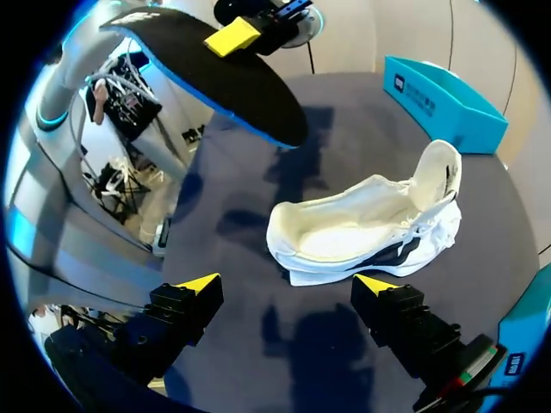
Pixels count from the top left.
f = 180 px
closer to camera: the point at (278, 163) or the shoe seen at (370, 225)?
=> The shoe seen at (370, 225)
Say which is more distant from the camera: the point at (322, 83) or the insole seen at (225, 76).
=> The point at (322, 83)
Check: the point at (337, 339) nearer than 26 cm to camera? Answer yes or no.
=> Yes
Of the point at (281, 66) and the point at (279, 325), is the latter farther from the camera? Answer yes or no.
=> No
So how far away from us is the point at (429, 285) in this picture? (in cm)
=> About 19.0 cm
